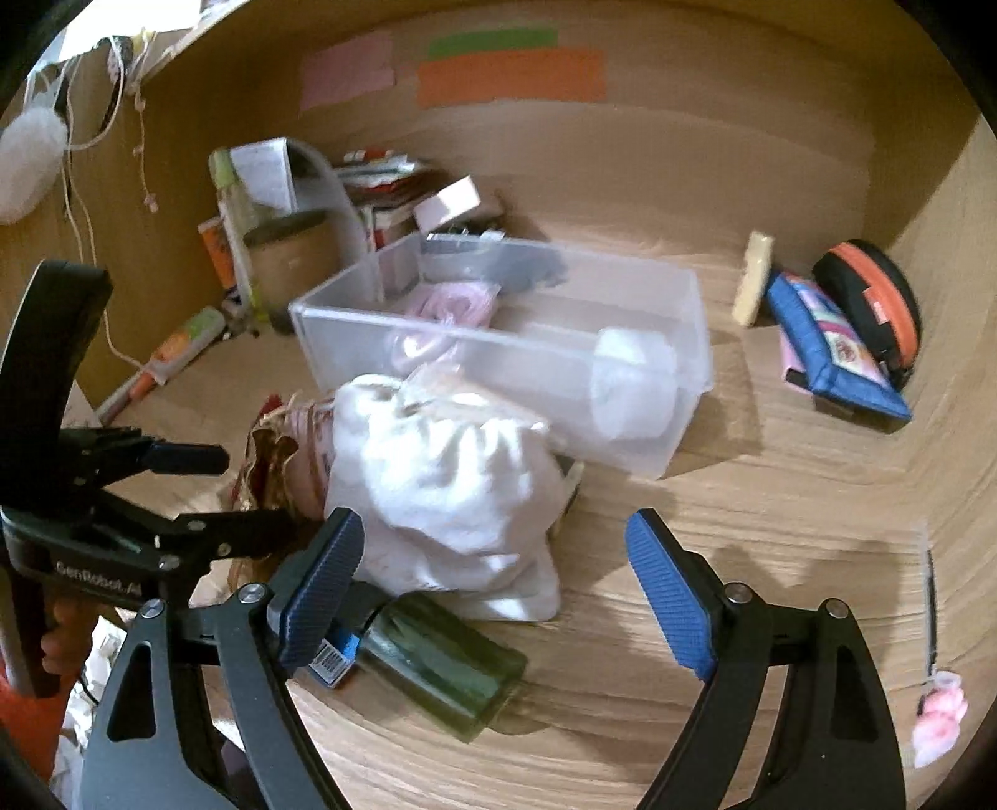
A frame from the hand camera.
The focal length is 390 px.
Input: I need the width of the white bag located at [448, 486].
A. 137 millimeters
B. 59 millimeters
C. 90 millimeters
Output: C
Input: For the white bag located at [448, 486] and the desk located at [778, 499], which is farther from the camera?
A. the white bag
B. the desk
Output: B
